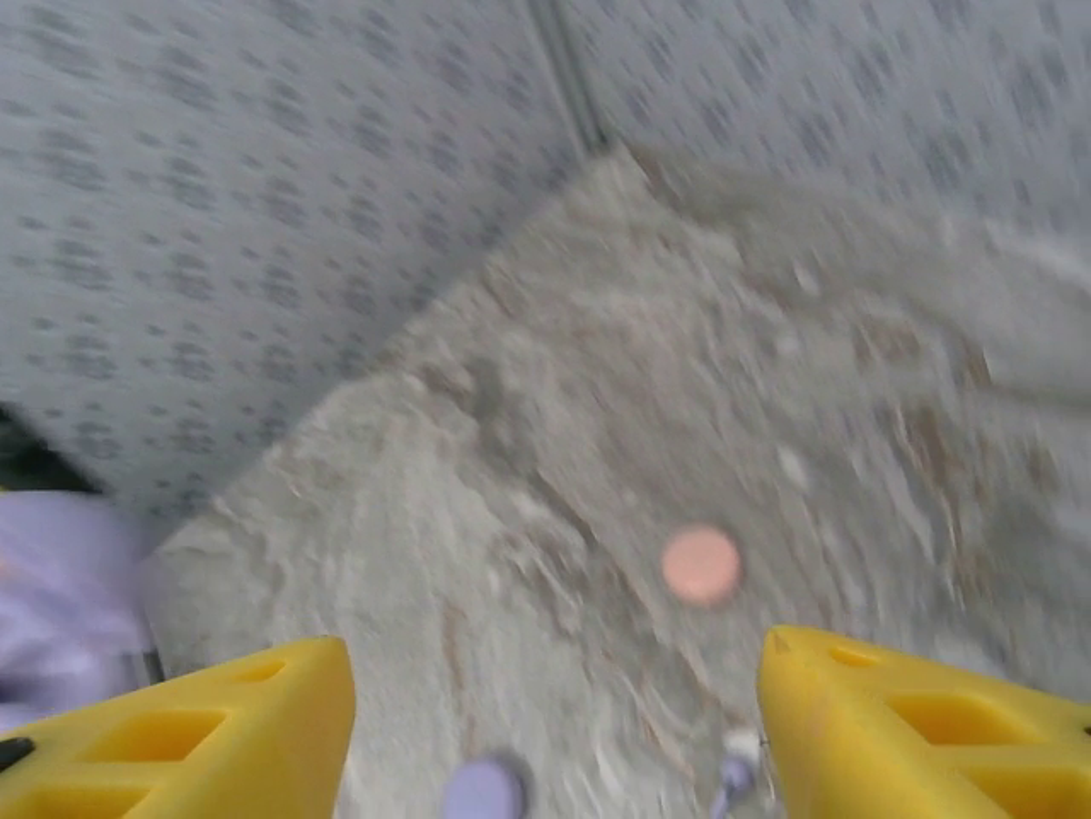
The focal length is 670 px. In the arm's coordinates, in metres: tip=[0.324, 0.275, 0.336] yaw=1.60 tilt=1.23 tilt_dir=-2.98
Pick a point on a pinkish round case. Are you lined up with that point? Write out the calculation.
Pinkish round case: pixel (701, 562)
Spot straight below the gripper: below the picture
Gap right in the picture: about -0.011 m
Gap up in the picture: about 0.176 m
Picture right, in the arm's axes = (cos(yaw), sin(yaw)) = (cos(1.60), sin(1.60)) = (-0.029, 1.000)
Picture up, in the arm's axes = (-sin(yaw), cos(yaw)) = (-1.000, -0.029)
Move = gap right * picture right + gap up * picture up = -0.011 * (-0.029, 1.000) + 0.176 * (-1.000, -0.029) = (-0.176, -0.016) m
New position = tip + move = (0.324, 0.275) + (-0.176, -0.016) = (0.148, 0.259) m
Distance to move = sqrt((-0.176)^2 + (-0.016)^2) = 0.177 m
Lined up (within 0.02 m)? 0.177 >= 0.02, so no
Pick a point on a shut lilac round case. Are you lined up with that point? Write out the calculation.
Shut lilac round case: pixel (483, 790)
Spot straight below the gripper: below the picture
Gap right in the picture: about -0.159 m
Gap up in the picture: about 0.066 m
Picture right, in the arm's axes = (cos(yaw), sin(yaw)) = (cos(1.60), sin(1.60)) = (-0.029, 1.000)
Picture up, in the arm's axes = (-sin(yaw), cos(yaw)) = (-1.000, -0.029)
Move = gap right * picture right + gap up * picture up = -0.159 * (-0.029, 1.000) + 0.066 * (-1.000, -0.029) = (-0.061, -0.161) m
New position = tip + move = (0.324, 0.275) + (-0.061, -0.161) = (0.263, 0.114) m
Distance to move = sqrt((-0.061)^2 + (-0.161)^2) = 0.172 m
Lined up (within 0.02 m)? 0.172 >= 0.02, so no
